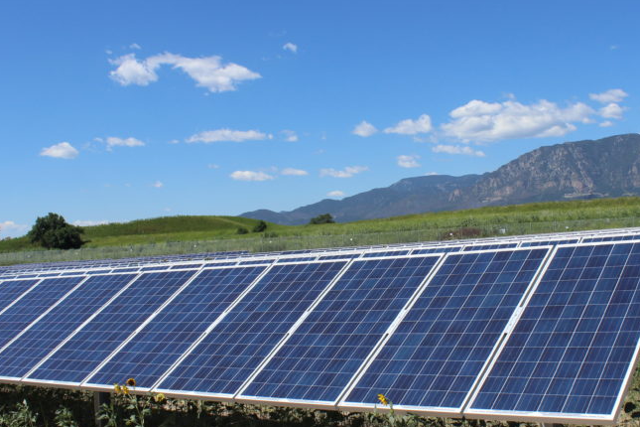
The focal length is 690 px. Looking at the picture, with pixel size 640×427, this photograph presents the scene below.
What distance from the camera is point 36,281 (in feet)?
54.1

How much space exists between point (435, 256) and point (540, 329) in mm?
3143

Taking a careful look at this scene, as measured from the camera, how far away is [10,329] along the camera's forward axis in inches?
534

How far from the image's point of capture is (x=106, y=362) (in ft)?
34.6

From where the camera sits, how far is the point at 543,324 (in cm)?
776

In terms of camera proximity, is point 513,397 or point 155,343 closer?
point 513,397

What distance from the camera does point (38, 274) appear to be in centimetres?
1812

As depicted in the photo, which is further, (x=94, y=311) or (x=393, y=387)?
(x=94, y=311)

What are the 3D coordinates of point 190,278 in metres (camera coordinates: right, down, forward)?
(-2.43, 1.23, 13.29)

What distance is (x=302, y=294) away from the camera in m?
10.9

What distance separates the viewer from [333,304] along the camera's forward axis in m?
10.1

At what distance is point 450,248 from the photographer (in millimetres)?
11230

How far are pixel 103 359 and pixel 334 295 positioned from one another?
11.8 ft

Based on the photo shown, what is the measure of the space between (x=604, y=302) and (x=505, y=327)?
115 cm

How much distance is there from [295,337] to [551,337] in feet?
11.6

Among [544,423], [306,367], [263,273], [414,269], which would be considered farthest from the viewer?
[263,273]

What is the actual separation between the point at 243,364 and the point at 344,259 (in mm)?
3349

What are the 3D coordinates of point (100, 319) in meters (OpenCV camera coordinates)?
(-3.82, 1.85, 12.49)

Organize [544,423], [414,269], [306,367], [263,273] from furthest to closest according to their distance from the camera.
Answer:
1. [263,273]
2. [414,269]
3. [306,367]
4. [544,423]

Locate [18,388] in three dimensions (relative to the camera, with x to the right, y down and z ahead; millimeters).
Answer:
(-6294, 3676, 15109)

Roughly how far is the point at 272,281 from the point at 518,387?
565cm

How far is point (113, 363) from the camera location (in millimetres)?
10450

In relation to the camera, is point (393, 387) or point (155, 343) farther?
point (155, 343)
